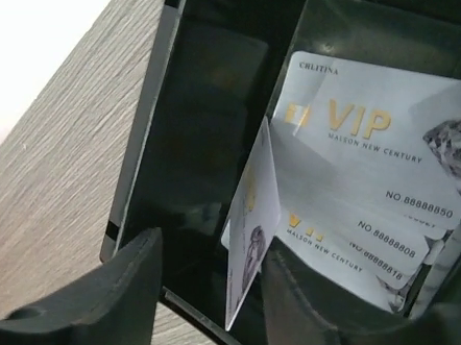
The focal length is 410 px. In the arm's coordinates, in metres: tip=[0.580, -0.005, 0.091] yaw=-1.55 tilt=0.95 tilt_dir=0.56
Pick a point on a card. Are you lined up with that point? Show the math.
Card: pixel (256, 204)
Where the gripper would land if lowered vertically: (244, 232)
Error right in the image: about 0.005 m
Error up in the image: about 0.012 m
Image right, in the arm's axes = (cos(yaw), sin(yaw)) = (cos(-1.55), sin(-1.55)) = (0.021, -1.000)
Image up, in the arm's axes = (-sin(yaw), cos(yaw)) = (1.000, 0.021)
Move = error right * image right + error up * image up = 0.005 * (0.021, -1.000) + 0.012 * (1.000, 0.021) = (0.012, -0.005) m
New position = tip + move = (0.580, -0.005) + (0.012, -0.005) = (0.592, -0.010) m
Distance to move = sqrt(0.012^2 + (-0.005)^2) = 0.013 m
Lined up (within 0.02 m)? 0.013 < 0.02, so yes
